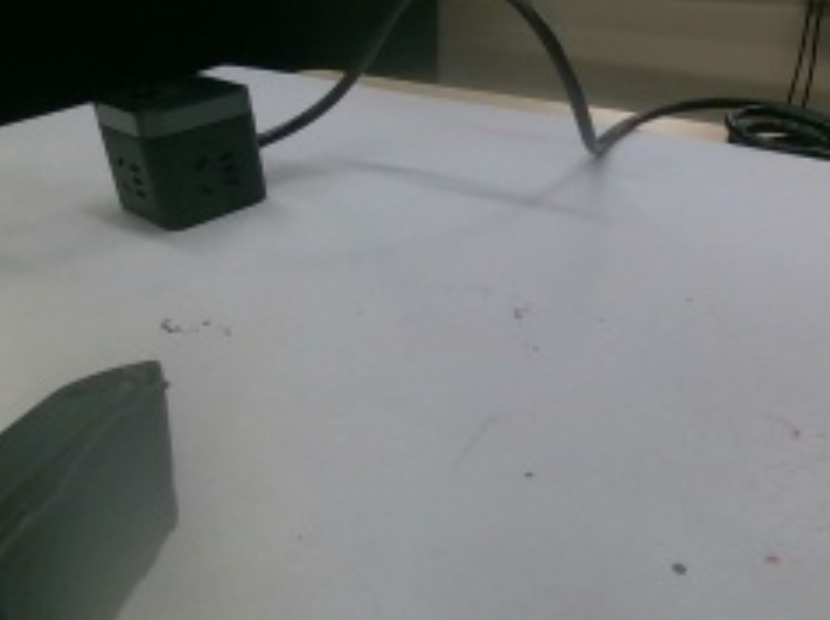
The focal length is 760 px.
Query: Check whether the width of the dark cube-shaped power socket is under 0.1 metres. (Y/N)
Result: Y
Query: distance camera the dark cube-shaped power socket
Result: 0.347 metres
